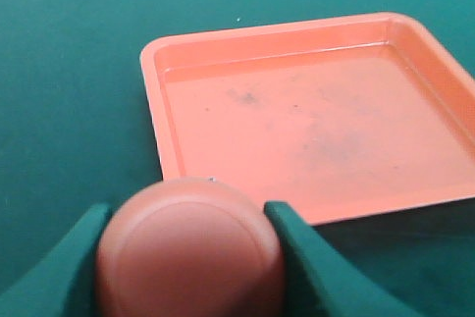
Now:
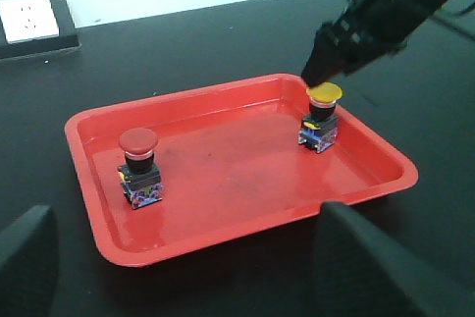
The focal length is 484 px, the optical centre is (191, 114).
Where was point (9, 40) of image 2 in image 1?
out of view
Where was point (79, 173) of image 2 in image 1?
[153, 116]
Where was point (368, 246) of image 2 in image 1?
on the gripper
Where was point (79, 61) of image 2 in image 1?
out of view
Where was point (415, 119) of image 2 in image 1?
out of view
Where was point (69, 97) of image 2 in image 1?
[145, 13]
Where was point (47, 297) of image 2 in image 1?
on the gripper
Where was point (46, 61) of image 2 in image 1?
out of view
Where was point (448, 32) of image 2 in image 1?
out of view
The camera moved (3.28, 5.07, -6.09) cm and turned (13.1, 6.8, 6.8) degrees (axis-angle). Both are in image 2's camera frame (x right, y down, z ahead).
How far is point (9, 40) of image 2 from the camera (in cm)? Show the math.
Match in image 1: out of view, so can't triangulate
Depth ≈ 80.9 cm
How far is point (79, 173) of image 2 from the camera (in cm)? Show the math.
Match in image 1: (153, 116)
Lens distortion: small
Without the rotation = (153, 116) rotated by (-13.1, -6.8, -6.8) degrees = (100, 238)
Parallax in y = 238 - 173 = 65 px
Pixels from centre = 238 - 114 = 124 px
Depth = (focal length × move down - pixels from centre × move ahead) / parallax = (484 × 5.07 - 124 × (-6.09)) / 65 = (2453.88 - (-755.16)) / 65 = 3209.04 / 65 = 49.4 cm
